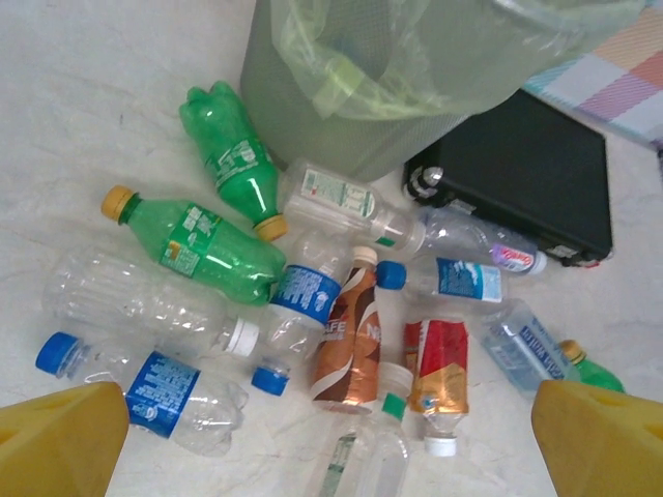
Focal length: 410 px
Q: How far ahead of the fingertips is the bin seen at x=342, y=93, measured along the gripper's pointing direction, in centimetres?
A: 24.3 centimetres.
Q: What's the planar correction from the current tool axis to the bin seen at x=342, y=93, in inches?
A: Right by 0.5 inches / up by 1.8 inches.
